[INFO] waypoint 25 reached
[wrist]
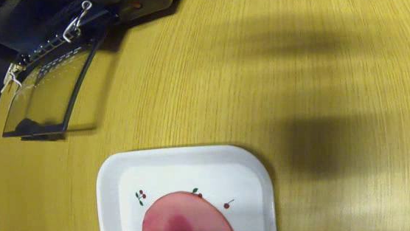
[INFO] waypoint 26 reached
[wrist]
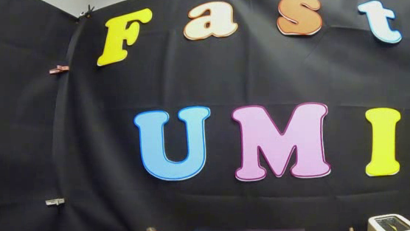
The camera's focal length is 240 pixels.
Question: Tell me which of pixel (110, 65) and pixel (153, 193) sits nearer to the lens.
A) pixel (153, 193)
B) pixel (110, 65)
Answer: A) pixel (153, 193)

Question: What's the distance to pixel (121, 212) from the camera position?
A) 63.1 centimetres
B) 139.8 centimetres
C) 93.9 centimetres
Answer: C) 93.9 centimetres

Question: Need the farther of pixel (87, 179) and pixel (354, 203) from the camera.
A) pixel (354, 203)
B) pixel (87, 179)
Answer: B) pixel (87, 179)

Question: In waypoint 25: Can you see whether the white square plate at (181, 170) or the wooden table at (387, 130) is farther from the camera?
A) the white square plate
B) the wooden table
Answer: A) the white square plate

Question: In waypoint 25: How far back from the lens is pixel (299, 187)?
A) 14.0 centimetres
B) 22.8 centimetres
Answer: A) 14.0 centimetres

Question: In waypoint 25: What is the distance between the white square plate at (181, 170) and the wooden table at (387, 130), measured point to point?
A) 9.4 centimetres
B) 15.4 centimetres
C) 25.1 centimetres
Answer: B) 15.4 centimetres

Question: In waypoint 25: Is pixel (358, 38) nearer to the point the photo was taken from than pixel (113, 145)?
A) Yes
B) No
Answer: A) Yes

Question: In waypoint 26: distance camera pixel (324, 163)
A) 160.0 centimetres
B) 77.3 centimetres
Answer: B) 77.3 centimetres

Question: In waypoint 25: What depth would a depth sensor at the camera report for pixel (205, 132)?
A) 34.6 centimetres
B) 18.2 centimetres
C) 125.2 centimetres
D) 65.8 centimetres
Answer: B) 18.2 centimetres

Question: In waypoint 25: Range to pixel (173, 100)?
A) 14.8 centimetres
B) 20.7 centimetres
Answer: B) 20.7 centimetres

